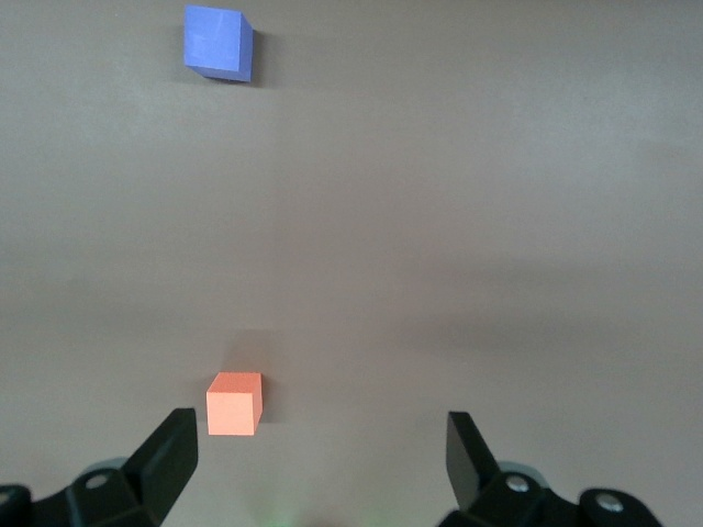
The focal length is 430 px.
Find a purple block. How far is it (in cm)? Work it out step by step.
Location: (218, 43)
Endpoints: (184, 39), (253, 48)
Size in pixels = sqrt((253 - 184)**2 + (48 - 39)**2) = 70 px
Physical size ~ 7.5 cm
Depth = focal length * physical size / size in pixels = 430 * 7.5 / 70 = 46.1 cm
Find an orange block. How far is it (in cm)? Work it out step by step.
Location: (234, 404)
Endpoints: (234, 372), (234, 435)
Size in pixels = 435 - 372 = 63 px
Physical size ~ 8.2 cm
Depth = focal length * physical size / size in pixels = 430 * 8.2 / 63 = 56.0 cm
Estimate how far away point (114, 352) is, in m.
0.591
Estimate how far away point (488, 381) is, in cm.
61.6
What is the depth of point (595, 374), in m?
0.618
